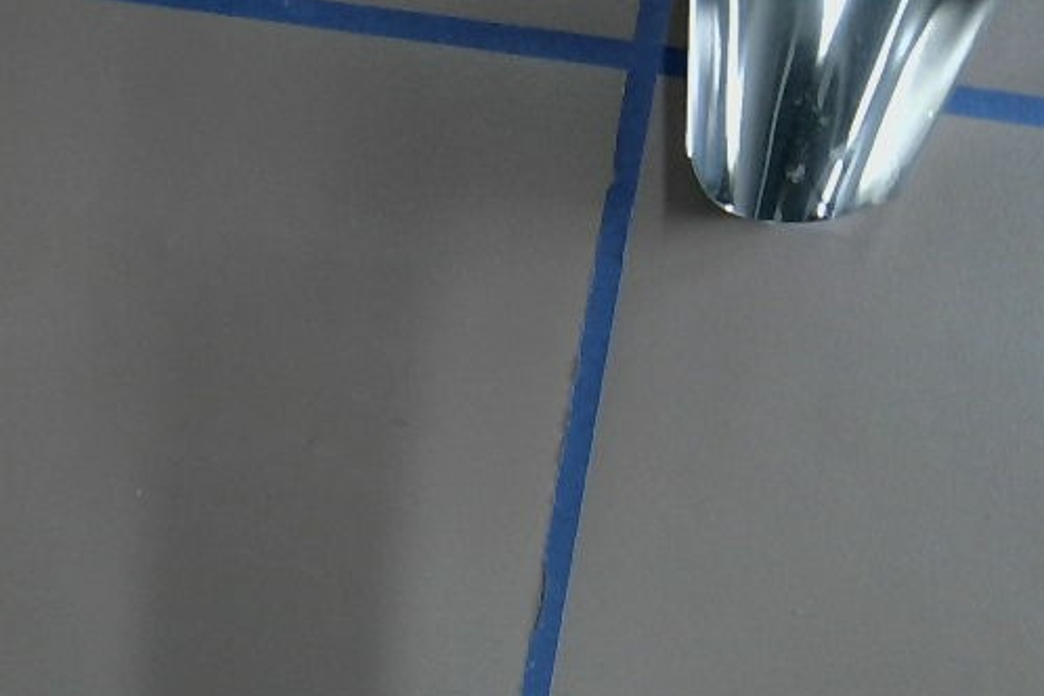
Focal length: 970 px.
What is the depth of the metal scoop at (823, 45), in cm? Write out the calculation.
True size ≈ 9.1 cm
Opposite edges: (688, 45), (973, 45)
Size in pixels = 973 - 688 = 285 px
Distance from the camera = focal length × true size / size in pixels = 970 × 9.1 / 285 = 31.0 cm
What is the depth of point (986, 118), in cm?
33.1
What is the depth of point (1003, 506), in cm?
33.5
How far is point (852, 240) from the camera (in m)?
0.335
